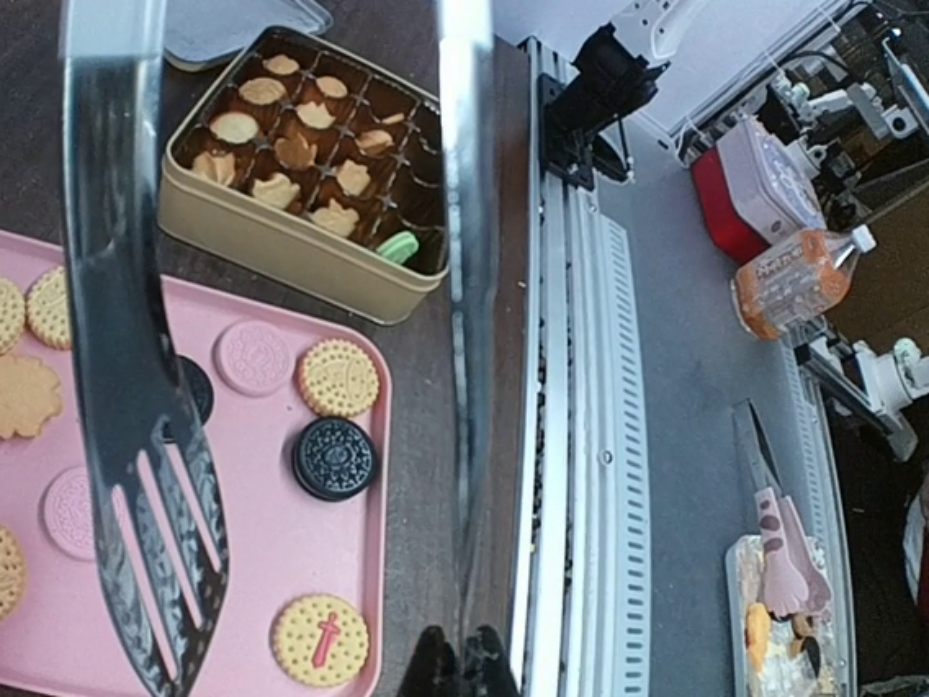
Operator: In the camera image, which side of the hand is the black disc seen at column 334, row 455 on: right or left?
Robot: left
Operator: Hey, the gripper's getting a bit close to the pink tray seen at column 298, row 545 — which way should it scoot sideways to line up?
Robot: left
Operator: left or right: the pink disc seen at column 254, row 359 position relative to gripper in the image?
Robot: left
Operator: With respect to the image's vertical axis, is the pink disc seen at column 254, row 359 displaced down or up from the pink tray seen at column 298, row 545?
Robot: up
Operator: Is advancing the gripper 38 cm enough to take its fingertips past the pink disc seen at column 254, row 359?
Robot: Yes.
